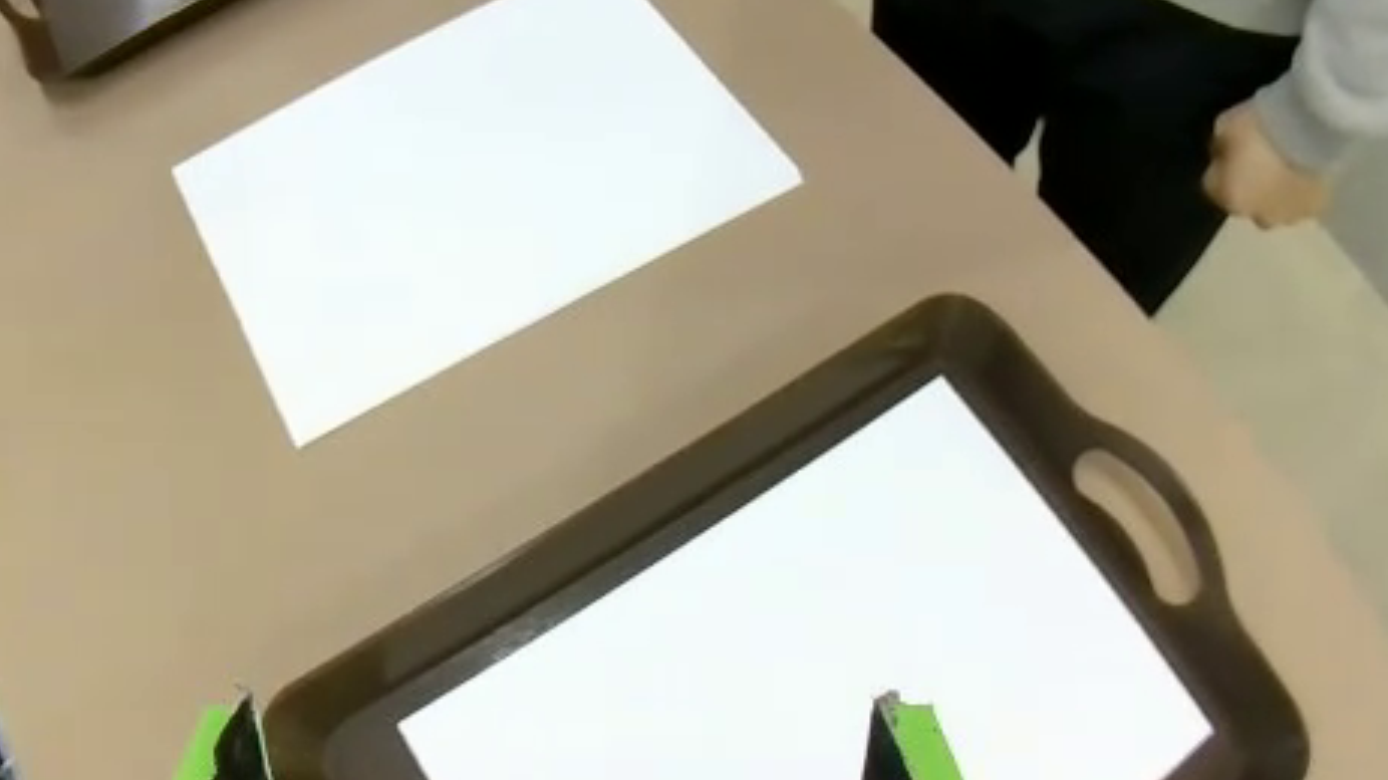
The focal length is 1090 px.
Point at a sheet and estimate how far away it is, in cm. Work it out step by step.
Pixel: (483, 179)
Opposite edges: (232, 308), (699, 63)
Apparent span = √((699 − 232)² + (308 − 63)²) = 527 px
Real span ≈ 29.5 cm
Depth = focal length × real span / apparent span = 1090 × 29.5 / 527 = 61.0 cm
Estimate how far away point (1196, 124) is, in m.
0.686
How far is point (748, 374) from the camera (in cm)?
51.5
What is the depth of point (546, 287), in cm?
54.8
